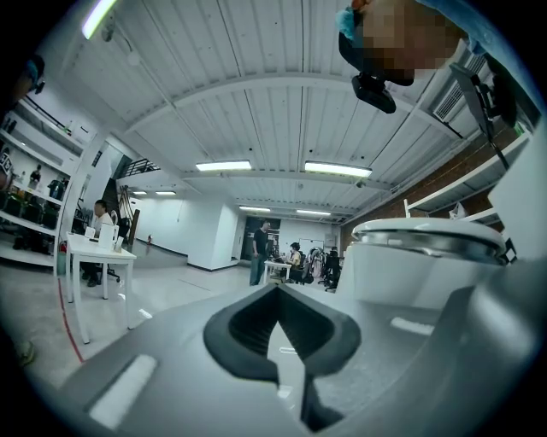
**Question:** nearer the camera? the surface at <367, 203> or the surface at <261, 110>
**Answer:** The surface at <261, 110> is nearer.

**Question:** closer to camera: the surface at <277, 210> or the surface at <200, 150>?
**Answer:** The surface at <200, 150>.

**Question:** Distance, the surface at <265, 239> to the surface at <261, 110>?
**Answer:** About 2.68 m apart.

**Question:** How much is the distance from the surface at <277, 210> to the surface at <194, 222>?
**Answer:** Straight line: 3.11 m.

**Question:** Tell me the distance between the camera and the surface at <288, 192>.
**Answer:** Close to 3.95 m.

